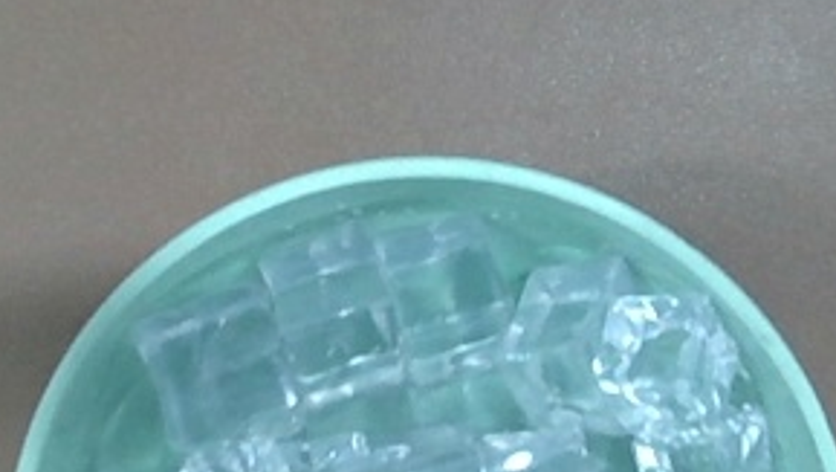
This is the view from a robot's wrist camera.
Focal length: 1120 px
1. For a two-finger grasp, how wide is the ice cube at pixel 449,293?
roughly 1.9 centimeters
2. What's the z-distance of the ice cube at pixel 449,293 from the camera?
roughly 18.9 centimeters
